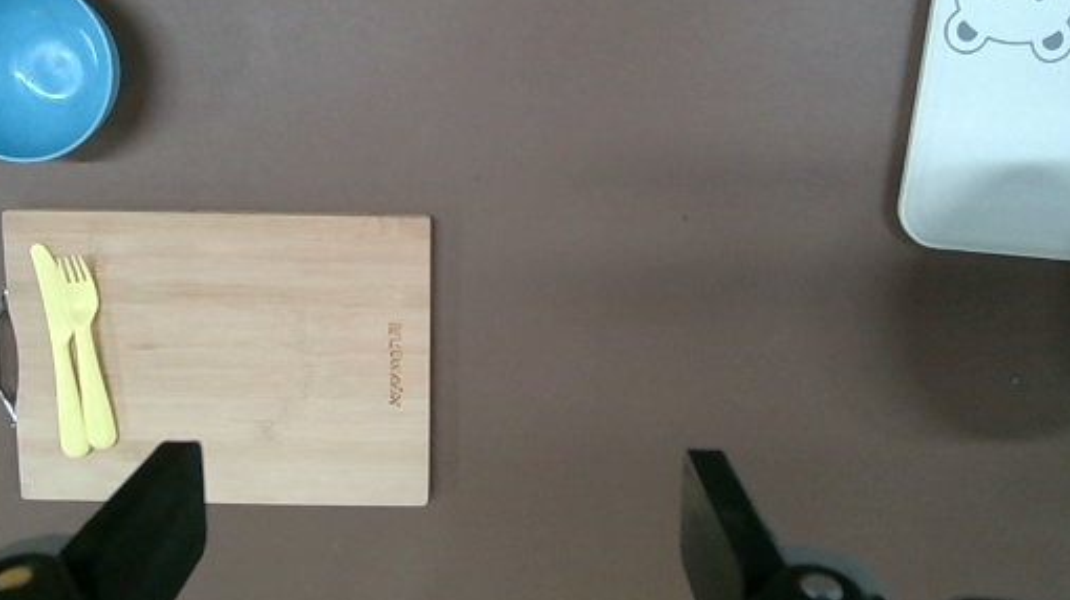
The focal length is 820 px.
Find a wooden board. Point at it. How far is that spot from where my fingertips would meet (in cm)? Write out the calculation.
Where the fingertips would meet: at (444, 494), depth: about 16.4 cm
Wooden board: at (263, 336), depth: about 63.7 cm
Forward = object depth - fingertip depth = 63.7 - 16.4 = 47.3 cm
Right of the fingertips: about -17.2 cm
Down from the fingertips: about 5.5 cm
Total distance = sqrt(forward^2 + right^2 + down^2) = sqrt(47.3^2 + (-17.2)^2 + 5.5^2) = 50.6 cm
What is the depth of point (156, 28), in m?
0.616
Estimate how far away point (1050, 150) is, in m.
0.637
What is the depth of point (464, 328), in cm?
65.1
